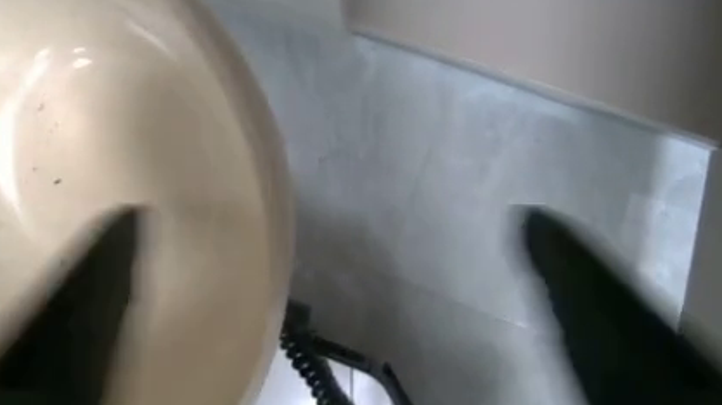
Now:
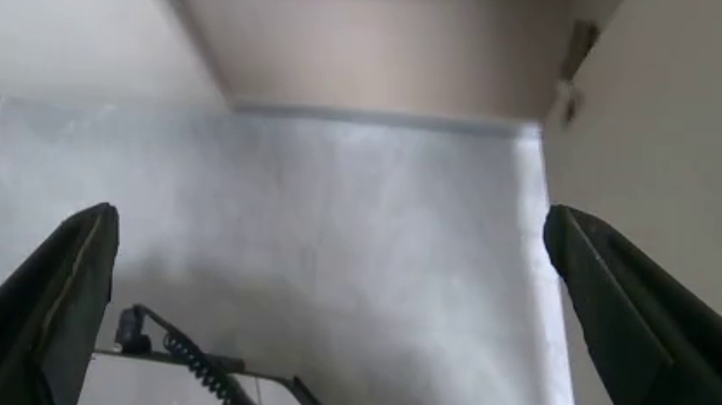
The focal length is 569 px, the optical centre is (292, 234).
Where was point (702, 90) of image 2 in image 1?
out of view
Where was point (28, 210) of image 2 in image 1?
hidden
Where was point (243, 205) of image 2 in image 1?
[333, 144]
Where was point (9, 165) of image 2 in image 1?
hidden
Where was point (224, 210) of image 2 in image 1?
[311, 146]
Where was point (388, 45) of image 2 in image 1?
[562, 0]
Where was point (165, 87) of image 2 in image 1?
[284, 4]
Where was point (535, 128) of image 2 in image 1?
[707, 145]
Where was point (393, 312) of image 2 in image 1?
[475, 299]
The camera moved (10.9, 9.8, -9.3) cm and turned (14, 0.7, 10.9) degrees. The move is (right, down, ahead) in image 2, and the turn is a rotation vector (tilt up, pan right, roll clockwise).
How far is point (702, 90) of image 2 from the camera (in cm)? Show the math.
In image 1: out of view, so can't triangulate
Depth by eye: about 33.6 cm
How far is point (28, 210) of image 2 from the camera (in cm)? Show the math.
In image 1: hidden, so can't triangulate
Depth by eye: about 84.9 cm
